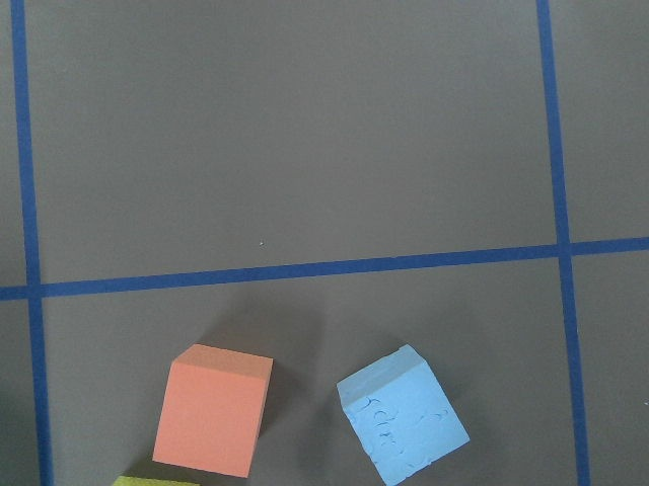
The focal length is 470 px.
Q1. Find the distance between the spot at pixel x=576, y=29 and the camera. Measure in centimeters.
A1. It's roughly 36.7 centimeters from the lens.

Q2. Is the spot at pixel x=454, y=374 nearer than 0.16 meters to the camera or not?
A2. nope

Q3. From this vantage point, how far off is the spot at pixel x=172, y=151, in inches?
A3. The camera is 13.9 inches from the spot at pixel x=172, y=151.

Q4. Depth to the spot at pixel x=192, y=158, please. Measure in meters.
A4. 0.353 meters.

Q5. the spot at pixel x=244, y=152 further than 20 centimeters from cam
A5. yep

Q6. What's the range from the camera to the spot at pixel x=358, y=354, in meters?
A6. The depth is 0.356 meters.

